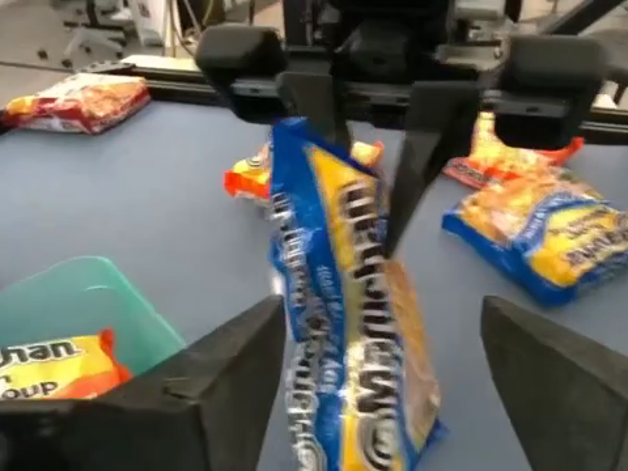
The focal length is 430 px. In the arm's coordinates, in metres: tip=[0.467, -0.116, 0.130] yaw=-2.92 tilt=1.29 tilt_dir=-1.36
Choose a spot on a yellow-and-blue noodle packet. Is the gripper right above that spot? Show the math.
Yellow-and-blue noodle packet: at (542, 226)
Going straight down, the gripper lands at: (376, 374)
Gap right in the image ~ 0.133 m
Gap up in the image ~ 0.173 m
Image right, in the arm's axes = (cos(yaw), sin(yaw)) = (cos(-2.92), sin(-2.92)) = (-0.976, -0.220)
Image up, in the arm's axes = (-sin(yaw), cos(yaw)) = (0.220, -0.976)
Move = gap right * image right + gap up * image up = 0.133 * (-0.976, -0.220) + 0.173 * (0.220, -0.976) = (-0.092, -0.198) m
New position = tip + move = (0.467, -0.116) + (-0.092, -0.198) = (0.375, -0.314) m
Distance to move = sqrt((-0.092)**2 + (-0.198)**2) = 0.218 m
Lined up (within 0.02 m)? 0.218 >= 0.02, so no
